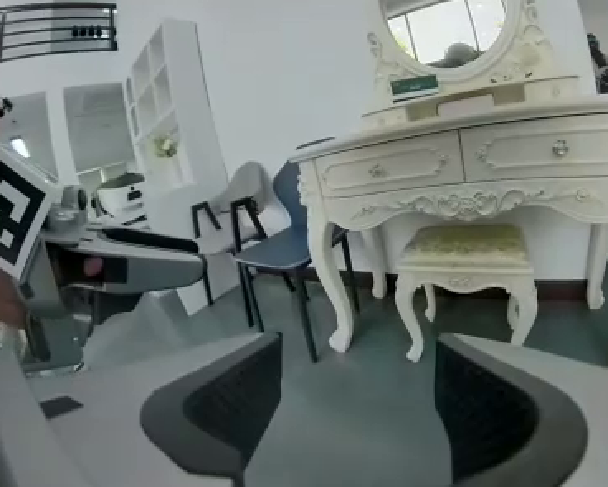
Can you tell me whether pixel (286, 114) or pixel (329, 23) is closer to the camera?
[A] pixel (286, 114) [B] pixel (329, 23)
B
Please report the distance between the lens and pixel (240, 253).
[A] 1.494m [B] 0.988m
B
What depth would a depth sensor at the camera report for pixel (536, 157)?
[A] 0.531m [B] 0.910m [C] 0.181m [D] 0.311m
D
